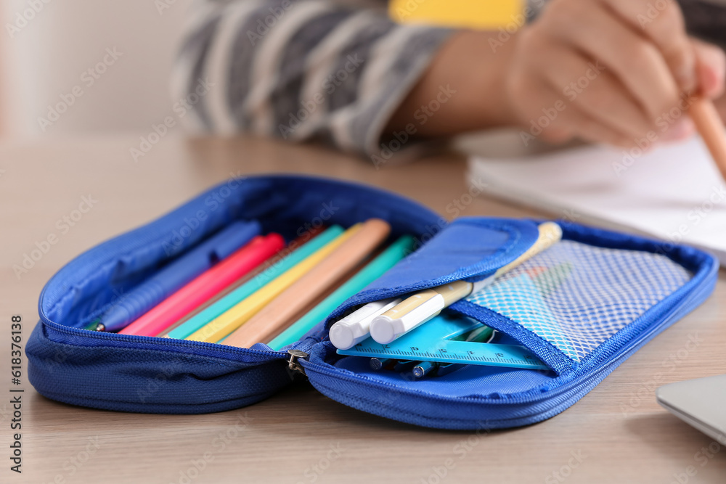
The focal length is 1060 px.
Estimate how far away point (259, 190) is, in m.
0.517
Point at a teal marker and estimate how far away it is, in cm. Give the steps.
Pixel: (254, 283)
Opposite edges: (168, 337), (341, 228)
Apparent size = sqrt((341 - 168)^2 + (337 - 228)^2) = 204 px
Actual size: about 8.2 cm
Depth = focal length * actual size / apparent size = 1060 * 8.2 / 204 = 42.6 cm
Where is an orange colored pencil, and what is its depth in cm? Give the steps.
Pixel: (310, 285)
Opposite edges: (229, 345), (387, 224)
Apparent size = sqrt((387 - 229)^2 + (345 - 224)^2) = 199 px
Actual size: about 7.8 cm
Depth = focal length * actual size / apparent size = 1060 * 7.8 / 199 = 41.5 cm
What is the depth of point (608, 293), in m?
0.413
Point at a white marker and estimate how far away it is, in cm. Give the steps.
Pixel: (449, 293)
Opposite edges: (372, 337), (560, 232)
Apparent size = sqrt((560 - 372)^2 + (337 - 232)^2) = 215 px
Actual size: about 7.4 cm
Depth = focal length * actual size / apparent size = 1060 * 7.4 / 215 = 36.5 cm
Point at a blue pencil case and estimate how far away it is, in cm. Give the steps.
Pixel: (473, 247)
Opposite edges: (36, 328), (712, 287)
Apparent size = sqrt((712 - 36)^2 + (328 - 287)^2) = 677 px
Actual size: about 24.4 cm
Depth = focal length * actual size / apparent size = 1060 * 24.4 / 677 = 38.2 cm
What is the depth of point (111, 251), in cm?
43.8
